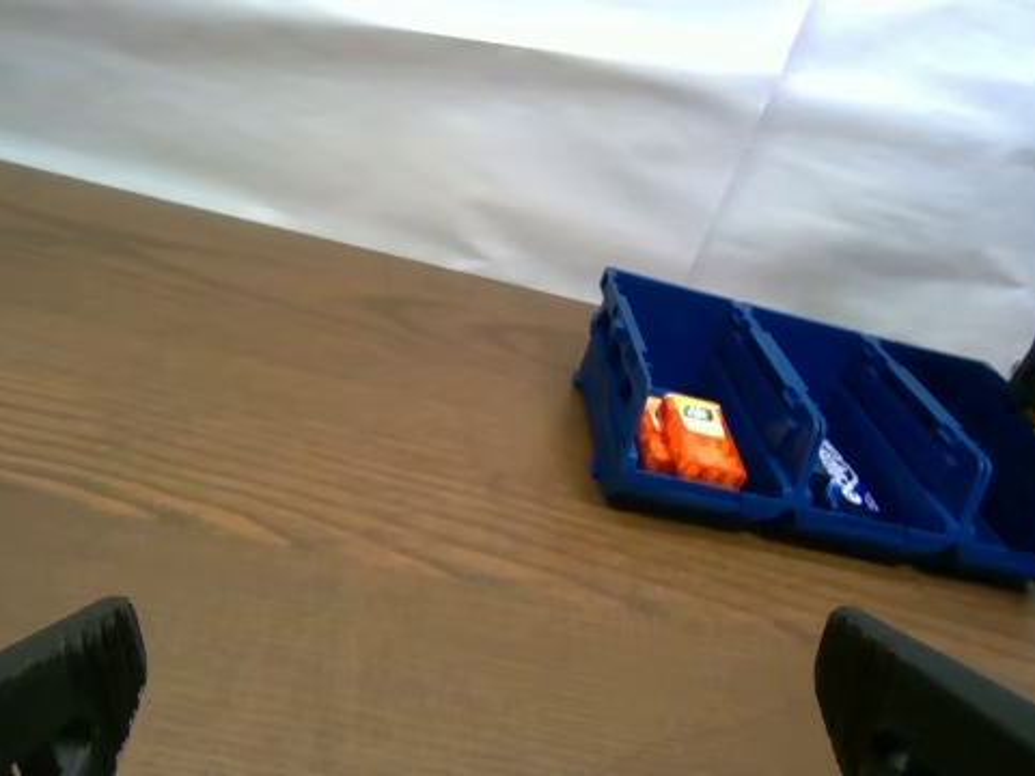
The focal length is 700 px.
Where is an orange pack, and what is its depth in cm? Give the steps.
Pixel: (704, 451)
Edge pixels: (682, 394), (714, 483)
Apparent size = √((714 - 682)² + (483 - 394)²) = 95 px
Real size ≈ 5.5 cm
Depth = focal length × real size / apparent size = 700 × 5.5 / 95 = 40.5 cm
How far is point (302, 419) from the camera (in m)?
0.390
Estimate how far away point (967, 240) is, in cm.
56.6
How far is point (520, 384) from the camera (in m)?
0.480
